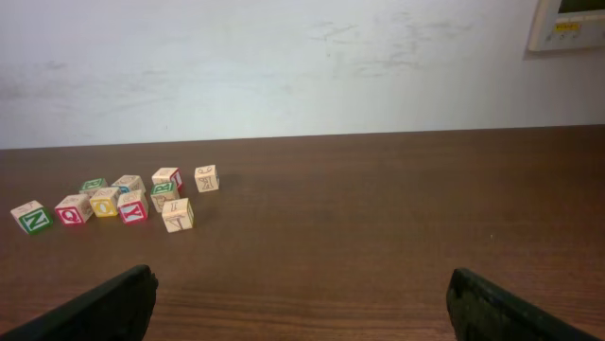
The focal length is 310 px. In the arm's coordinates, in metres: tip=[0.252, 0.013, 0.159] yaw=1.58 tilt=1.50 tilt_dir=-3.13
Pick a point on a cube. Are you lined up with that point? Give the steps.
Cube: pixel (74, 208)
Going straight down, the gripper lands: below the picture
Error right in the picture ≈ -0.321 m
Error up in the picture ≈ 0.268 m
Picture right, in the arm's axes = (cos(yaw), sin(yaw)) = (cos(1.58), sin(1.58)) = (-0.009, 1.000)
Picture up, in the arm's axes = (-sin(yaw), cos(yaw)) = (-1.000, -0.009)
Move = error right × picture right + error up × picture up = -0.321 × (-0.009, 1.000) + 0.268 × (-1.000, -0.009) = (-0.265, -0.323) m
Target = tip + move = (0.252, 0.013) + (-0.265, -0.323) = (-0.013, -0.310) m
Distance to move = √((-0.265)² + (-0.323)²) = 0.418 m
Lined up (within 0.02 m)? 0.418 ≥ 0.02, so no
